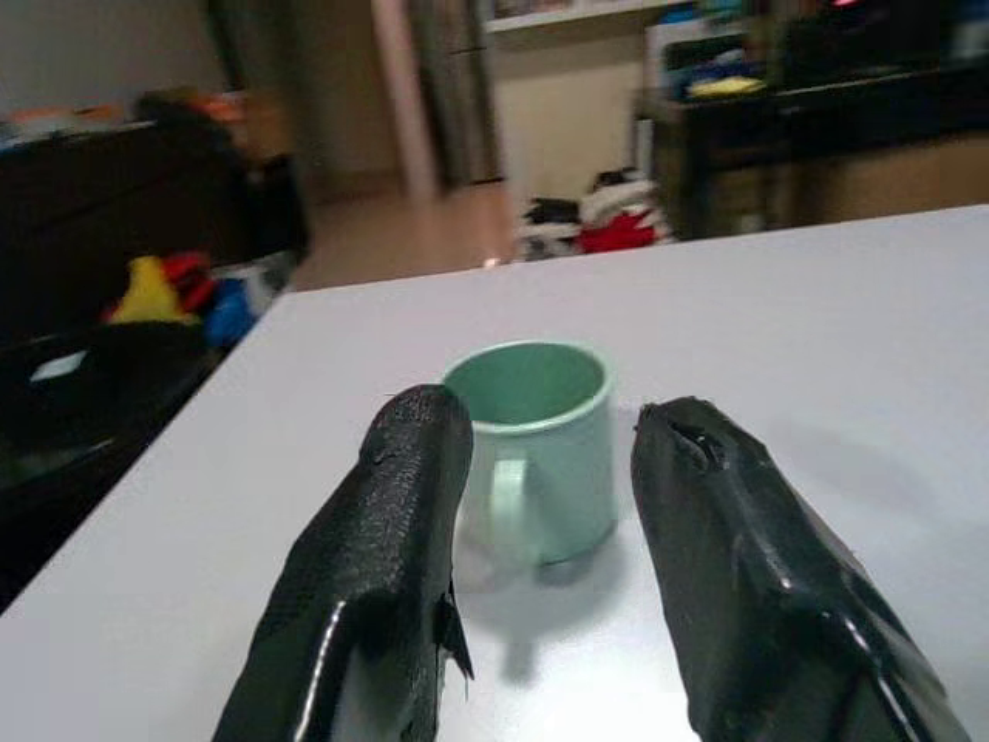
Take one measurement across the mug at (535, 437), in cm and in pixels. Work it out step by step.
True size ~ 11.4 cm
Edges: (523, 341), (551, 565)
Apparent size = sqrt((551 - 523)**2 + (565 - 341)**2) = 226 px
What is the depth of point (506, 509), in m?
0.261
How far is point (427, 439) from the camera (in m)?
0.078
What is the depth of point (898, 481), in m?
0.319
